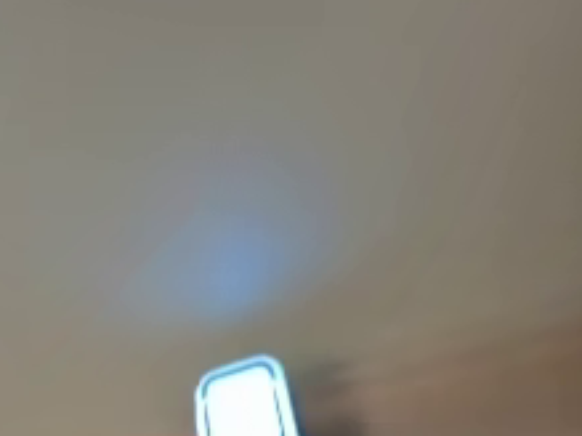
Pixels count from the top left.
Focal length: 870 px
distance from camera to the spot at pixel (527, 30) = 679 mm
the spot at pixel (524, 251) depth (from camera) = 807 mm
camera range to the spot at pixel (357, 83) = 696 mm
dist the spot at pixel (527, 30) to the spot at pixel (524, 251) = 217 mm
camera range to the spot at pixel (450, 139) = 733 mm
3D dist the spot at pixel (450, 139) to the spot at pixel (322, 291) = 191 mm
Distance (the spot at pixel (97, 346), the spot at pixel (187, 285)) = 122 mm
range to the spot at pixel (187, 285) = 809 mm
